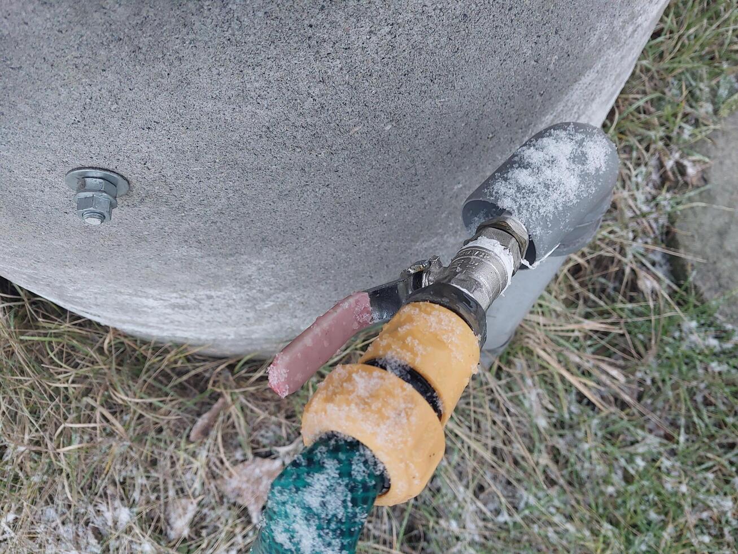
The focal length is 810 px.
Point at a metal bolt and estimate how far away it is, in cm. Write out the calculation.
Location: (96, 193)
Edge pixels: (83, 168), (110, 219)
Size in pixels = √((110 - 83)² + (219 - 168)²) = 58 px
Physical size ≈ 2.3 cm
Distance = focal length · physical size / size in pixels = 810 · 2.3 / 58 = 32.1 cm
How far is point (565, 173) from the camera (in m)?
0.37
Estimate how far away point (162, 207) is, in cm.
34.9
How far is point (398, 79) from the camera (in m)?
0.32
